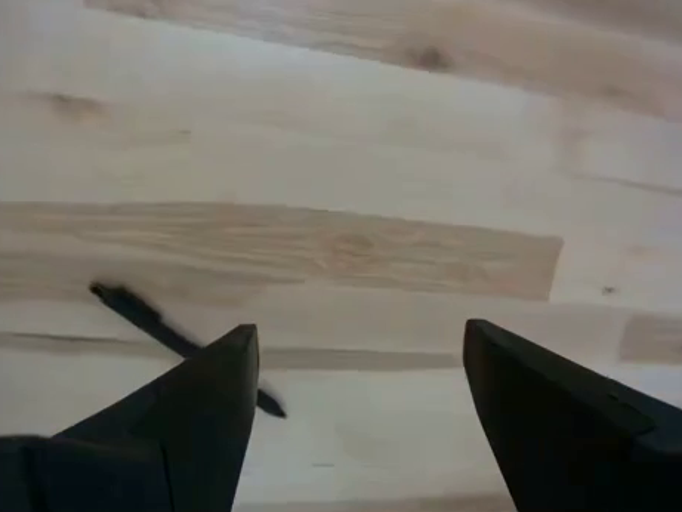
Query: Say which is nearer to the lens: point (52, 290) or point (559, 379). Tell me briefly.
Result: Of point (52, 290) and point (559, 379), the lower depth value goes to point (559, 379).
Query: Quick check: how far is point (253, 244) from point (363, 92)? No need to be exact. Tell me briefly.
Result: Measured in 3D, the distance from point (253, 244) to point (363, 92) is 11 cm.
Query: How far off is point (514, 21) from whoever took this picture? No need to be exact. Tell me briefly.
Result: The range from the camera to point (514, 21) is 29 cm.
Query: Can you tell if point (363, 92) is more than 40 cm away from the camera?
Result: No
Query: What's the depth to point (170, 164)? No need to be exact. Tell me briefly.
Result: In camera coordinates, point (170, 164) has a depth of 26 cm.
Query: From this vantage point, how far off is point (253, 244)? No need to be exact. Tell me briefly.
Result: The camera sees point (253, 244) at a depth of 29 cm.
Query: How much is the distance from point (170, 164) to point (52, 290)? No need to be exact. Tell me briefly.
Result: Measured point to point, point (170, 164) and point (52, 290) are 10 cm apart.
